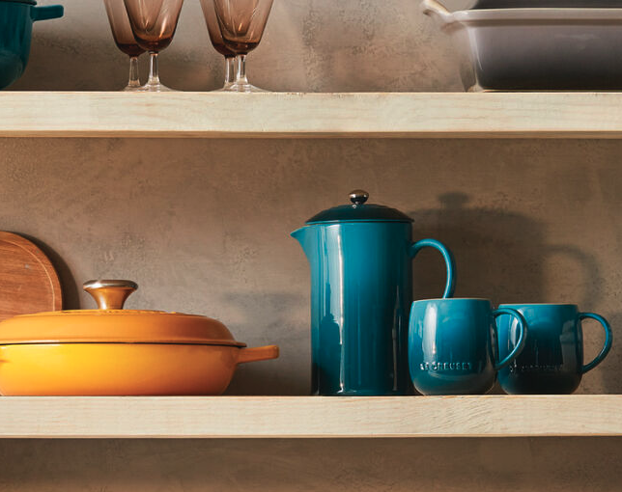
Question: How far back from the lens is the second teal mug near (458, 345)?
(A) 0.8m (B) 1.3m
Answer: B

Question: Work out how far the teal ceramic mug near (548, 349) is from the wine glass foot near (243, 88).
(A) 1.0m (B) 2.1m (C) 4.5m (D) 0.4m
Answer: D

Question: Depth of the teal french press from the viewer?
(A) 1.4m (B) 0.7m (C) 2.5m
Answer: A

Question: So how far away from us is the spot at (496, 125) in this picture?
(A) 1.3m (B) 2.3m
Answer: A

Question: In this picture, how far from the camera is the teal ceramic mug near (548, 349)?
(A) 2.7m (B) 1.3m
Answer: B

